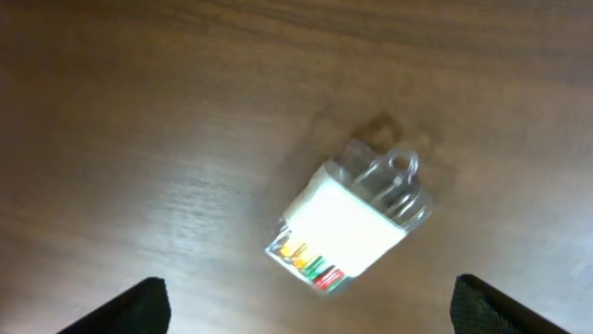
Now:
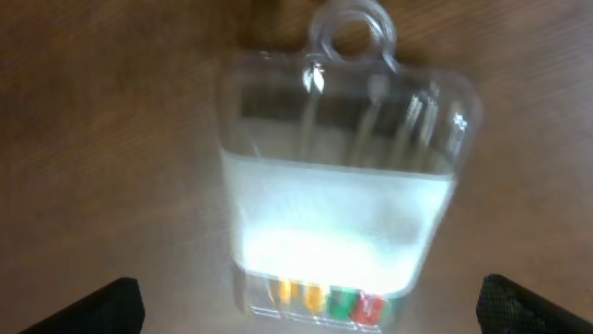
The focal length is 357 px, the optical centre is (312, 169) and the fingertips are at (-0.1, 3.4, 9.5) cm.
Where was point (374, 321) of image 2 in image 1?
[324, 288]
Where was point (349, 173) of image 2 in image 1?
[367, 206]
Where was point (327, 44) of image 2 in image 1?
[391, 159]
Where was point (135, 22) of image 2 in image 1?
[316, 97]
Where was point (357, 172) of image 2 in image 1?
[370, 207]
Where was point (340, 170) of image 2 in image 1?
[364, 202]
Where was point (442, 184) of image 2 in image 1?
[402, 233]
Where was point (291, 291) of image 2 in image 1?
[296, 250]
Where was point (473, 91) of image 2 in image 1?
[431, 205]
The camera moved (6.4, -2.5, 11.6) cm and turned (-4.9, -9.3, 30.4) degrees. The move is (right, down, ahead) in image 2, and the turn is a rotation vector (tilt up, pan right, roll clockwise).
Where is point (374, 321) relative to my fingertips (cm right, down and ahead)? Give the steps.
In image 1: (324, 288)
Lens distortion: small
Corrected for the turn = (324, 288) rotated by (4.9, 9.3, -30.4) degrees = (431, 222)
Disparity in y = 222 − 321 = -99 px
Pixels from centre = 222 − 169 = 53 px
Depth = (focal length × move down − pixels from centre × move ahead) / disparity = (357 × (-2.5) − 53 × 11.6) / (-99) = (-892.5 − 614.8) / (-99) = -1507.3 / (-99) = 15.2 cm
Right of the camera = (x − centre x) × depth / focal length = (374 − 312) × 15.2 / 357 = 2.6 cm
Down from the camera = (y − centre y) × depth / focal length = (321 − 169) × 15.2 / 357 = 6.5 cm
From the fingertips = (right, down, depth) − fingertips = (2.6, 6.5, 15.2) − (-0.1, 3.4, 9.5) = (2.7, 3.1, 5.7) cm
Is that point where the fingertips would close? no
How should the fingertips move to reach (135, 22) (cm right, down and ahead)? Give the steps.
In image 1: (316, 97)
Lens distortion: small
Corrected for the turn = (316, 97) rotated by (4.9, 9.3, -30.4) degrees = (326, 58)
Disparity in x = 326 − 135 = 191 px
Pixels from centre = 326 − 312 = 14 px
Depth = (focal length × move right − pixels from centre × move ahead) / disparity = (357 × 6.4 − 14 × 11.6) / 191 = (2284.8 − 162.4) / 191 = 2122.4 / 191 = 11.1 cm
Right of the camera = (x − centre x) × depth / focal length = (135 − 312) × 11.1 / 357 = -5.5 cm
Down from the camera = (y − centre y) × depth / focal length = (22 − 169) × 11.1 / 357 = -4.6 cm
From the fingertips = (right, down, depth) − fingertips = (-5.5, -4.6, 11.1) − (-0.1, 3.4, 9.5) = (-5.4, -8.0, 1.6) cm
Is that point where the fingertips would close? no
